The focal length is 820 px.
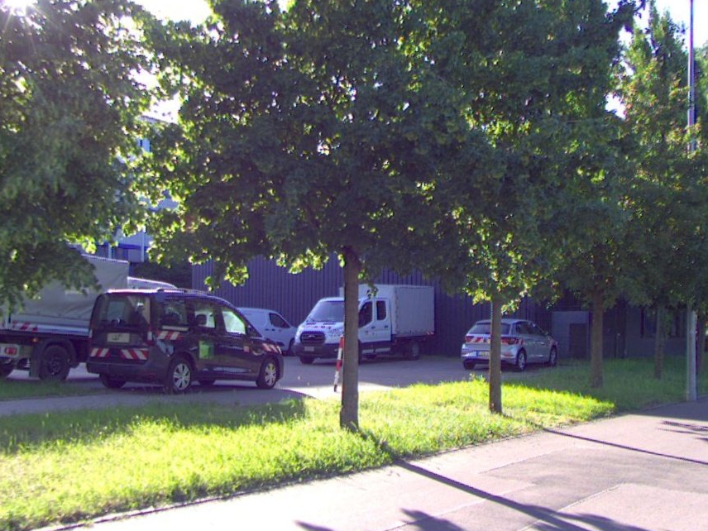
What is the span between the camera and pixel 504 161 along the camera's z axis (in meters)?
7.74

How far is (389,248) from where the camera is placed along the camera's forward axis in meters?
8.48

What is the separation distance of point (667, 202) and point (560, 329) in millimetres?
13256

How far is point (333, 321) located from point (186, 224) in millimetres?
16433

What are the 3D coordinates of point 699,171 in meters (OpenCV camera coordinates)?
(6.29, -1.62, 16.24)

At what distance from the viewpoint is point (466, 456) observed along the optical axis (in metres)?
9.29

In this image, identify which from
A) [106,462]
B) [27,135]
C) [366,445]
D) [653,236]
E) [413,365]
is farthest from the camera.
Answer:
[413,365]

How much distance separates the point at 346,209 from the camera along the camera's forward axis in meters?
8.46

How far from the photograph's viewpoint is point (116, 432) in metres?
9.14

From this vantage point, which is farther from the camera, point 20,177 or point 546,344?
point 546,344

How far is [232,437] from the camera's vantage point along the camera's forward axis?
8.97 m

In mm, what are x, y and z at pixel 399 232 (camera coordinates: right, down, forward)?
(460, -325, 8865)

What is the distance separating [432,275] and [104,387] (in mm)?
8136

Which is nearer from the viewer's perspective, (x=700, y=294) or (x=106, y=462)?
(x=106, y=462)

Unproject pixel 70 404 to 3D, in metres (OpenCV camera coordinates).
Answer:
(-4.22, 1.99, 11.75)

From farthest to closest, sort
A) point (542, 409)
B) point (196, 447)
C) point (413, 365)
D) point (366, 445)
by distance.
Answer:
point (413, 365)
point (542, 409)
point (366, 445)
point (196, 447)

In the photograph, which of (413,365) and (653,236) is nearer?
(653,236)

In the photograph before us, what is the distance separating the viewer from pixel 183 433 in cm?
908

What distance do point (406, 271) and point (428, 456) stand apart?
2.09 meters

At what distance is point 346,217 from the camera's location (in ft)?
28.0

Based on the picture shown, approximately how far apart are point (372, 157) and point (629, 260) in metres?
8.77

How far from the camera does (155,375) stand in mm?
13563

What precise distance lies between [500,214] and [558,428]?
4393 millimetres
